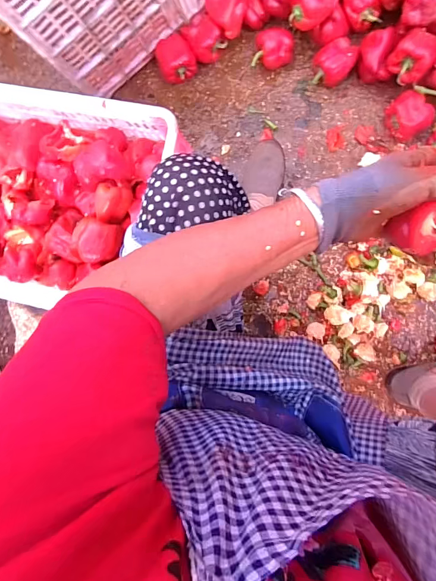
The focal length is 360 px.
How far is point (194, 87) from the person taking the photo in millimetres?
856

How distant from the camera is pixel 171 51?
77.9 centimetres

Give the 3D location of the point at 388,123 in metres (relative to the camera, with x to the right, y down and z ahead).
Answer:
(0.375, -0.370, 0.748)

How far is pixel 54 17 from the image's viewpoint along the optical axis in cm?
63.5

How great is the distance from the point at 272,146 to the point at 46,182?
45.0 centimetres

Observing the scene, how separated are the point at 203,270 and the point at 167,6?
772 millimetres

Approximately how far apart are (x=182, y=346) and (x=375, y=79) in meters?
0.718

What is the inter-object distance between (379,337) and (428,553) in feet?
2.004

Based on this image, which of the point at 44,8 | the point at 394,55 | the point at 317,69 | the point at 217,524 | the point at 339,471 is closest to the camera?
the point at 217,524

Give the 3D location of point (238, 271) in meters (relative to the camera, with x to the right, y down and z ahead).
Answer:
(0.018, -0.017, 0.300)

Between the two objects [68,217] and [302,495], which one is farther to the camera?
[68,217]

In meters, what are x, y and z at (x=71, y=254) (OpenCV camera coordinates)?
(-0.272, -0.071, 0.678)

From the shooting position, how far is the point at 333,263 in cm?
80.5

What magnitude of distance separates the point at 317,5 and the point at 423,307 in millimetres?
674

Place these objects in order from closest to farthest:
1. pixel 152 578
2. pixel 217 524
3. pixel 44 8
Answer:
1. pixel 152 578
2. pixel 217 524
3. pixel 44 8

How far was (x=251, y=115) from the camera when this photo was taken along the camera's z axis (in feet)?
2.734

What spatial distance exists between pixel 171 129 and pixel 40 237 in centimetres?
32.2

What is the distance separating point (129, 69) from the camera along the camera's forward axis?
84.8 cm

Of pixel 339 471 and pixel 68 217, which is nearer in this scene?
pixel 339 471

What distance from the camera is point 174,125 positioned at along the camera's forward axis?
55.7 cm

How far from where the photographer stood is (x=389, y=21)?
0.737m

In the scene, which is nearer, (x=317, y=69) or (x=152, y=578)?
(x=152, y=578)

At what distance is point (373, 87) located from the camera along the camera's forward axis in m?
0.772
